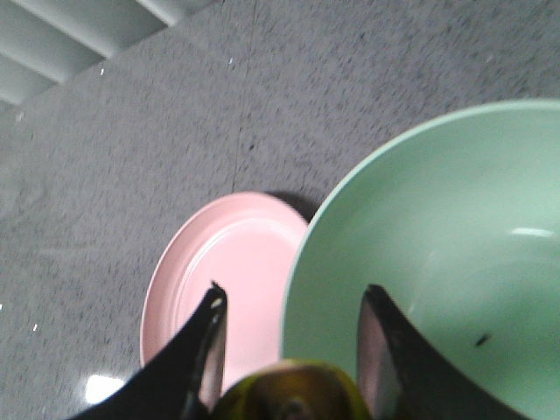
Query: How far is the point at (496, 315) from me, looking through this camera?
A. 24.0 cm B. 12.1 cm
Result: A.
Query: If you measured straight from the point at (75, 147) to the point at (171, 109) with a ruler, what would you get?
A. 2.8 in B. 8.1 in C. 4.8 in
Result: B.
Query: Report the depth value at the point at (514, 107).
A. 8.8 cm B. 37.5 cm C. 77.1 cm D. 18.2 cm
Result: D.
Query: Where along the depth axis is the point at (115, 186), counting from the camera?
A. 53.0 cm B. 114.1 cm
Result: A.
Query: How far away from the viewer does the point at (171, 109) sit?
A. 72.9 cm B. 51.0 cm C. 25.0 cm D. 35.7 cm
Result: B.
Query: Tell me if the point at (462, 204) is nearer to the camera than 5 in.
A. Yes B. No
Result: B.
